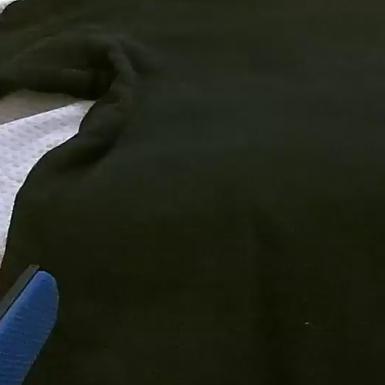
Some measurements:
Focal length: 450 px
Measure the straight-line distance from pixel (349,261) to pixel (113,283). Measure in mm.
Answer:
about 95 millimetres
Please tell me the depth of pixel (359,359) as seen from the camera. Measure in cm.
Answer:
about 15.4 centimetres
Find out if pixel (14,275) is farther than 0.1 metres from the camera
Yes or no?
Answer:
yes
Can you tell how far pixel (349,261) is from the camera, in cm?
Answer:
about 17.4 centimetres
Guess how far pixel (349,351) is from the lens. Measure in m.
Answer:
about 0.156 metres
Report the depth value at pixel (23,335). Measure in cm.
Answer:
about 9.9 centimetres
